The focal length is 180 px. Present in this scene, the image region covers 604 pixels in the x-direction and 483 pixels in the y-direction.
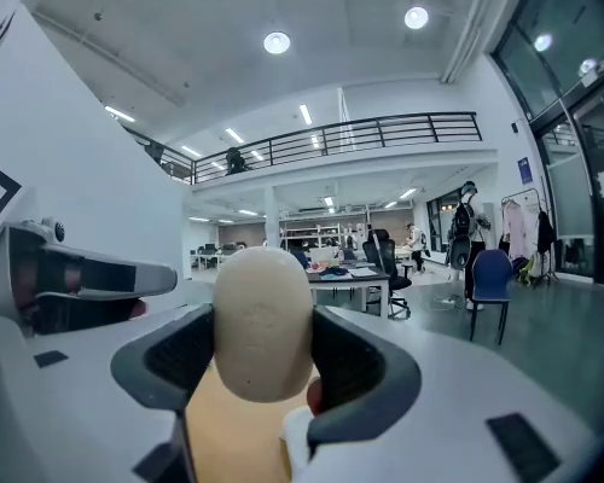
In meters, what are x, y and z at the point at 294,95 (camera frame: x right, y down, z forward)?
(-0.066, -3.597, 3.712)

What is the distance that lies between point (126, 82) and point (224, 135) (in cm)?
326.8

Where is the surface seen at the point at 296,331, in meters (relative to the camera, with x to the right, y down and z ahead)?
(-0.002, 0.046, 0.092)

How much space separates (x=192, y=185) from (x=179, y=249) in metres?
2.37

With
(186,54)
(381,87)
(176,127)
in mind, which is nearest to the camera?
(186,54)

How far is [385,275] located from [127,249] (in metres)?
2.52

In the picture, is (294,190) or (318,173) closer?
(318,173)

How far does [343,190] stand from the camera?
4.46 meters

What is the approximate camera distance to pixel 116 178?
124.5cm

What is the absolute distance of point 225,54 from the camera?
2.41 m

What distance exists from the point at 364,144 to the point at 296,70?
231.6 centimetres

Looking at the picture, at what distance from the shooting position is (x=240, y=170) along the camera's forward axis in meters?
3.91

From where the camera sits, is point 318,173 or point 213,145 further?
point 213,145

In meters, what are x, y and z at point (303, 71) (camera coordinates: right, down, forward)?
(0.208, -3.845, 3.168)

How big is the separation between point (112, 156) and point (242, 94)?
369.6 cm

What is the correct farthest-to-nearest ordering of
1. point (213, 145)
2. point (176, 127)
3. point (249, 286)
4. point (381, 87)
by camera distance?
1. point (213, 145)
2. point (176, 127)
3. point (381, 87)
4. point (249, 286)

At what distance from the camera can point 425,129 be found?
3.20 meters

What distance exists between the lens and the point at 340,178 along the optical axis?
142.40 inches

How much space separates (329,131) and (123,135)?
3928 millimetres

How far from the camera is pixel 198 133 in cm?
452.5

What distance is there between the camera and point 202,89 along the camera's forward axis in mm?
3097

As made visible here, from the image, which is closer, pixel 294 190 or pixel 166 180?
pixel 166 180

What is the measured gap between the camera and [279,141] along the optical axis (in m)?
3.96
